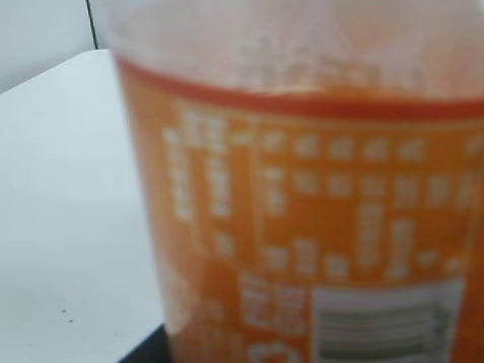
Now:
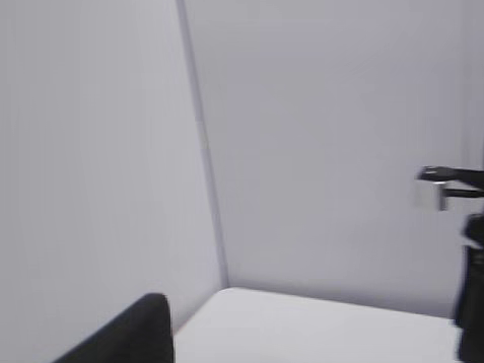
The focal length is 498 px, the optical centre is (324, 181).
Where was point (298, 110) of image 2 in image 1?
out of view
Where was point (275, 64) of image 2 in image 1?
out of view
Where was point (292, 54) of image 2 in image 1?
out of view
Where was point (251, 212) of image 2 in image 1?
out of view
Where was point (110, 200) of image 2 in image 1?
out of view
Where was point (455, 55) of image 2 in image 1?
out of view
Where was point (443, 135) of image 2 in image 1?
out of view
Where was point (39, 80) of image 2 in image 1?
out of view
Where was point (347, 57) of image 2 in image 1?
out of view
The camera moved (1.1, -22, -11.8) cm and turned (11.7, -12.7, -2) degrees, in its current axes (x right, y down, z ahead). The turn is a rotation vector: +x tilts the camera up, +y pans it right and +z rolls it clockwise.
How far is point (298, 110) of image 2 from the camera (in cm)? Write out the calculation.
Same point in image 1: out of view, so can't triangulate
Depth by eye ≈ 73.8 cm
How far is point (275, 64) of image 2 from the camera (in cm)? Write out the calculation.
Same point in image 1: out of view, so can't triangulate
Depth by eye ≈ 72.9 cm
